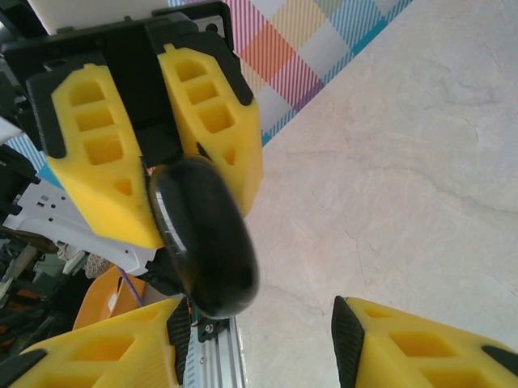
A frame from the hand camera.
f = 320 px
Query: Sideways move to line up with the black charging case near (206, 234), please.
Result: Left by 13mm.
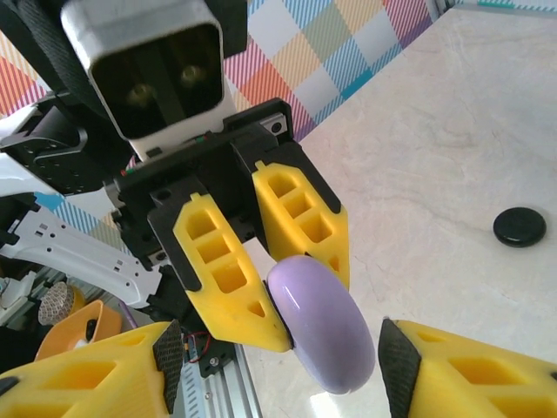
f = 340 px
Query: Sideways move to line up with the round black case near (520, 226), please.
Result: Right by 272mm.
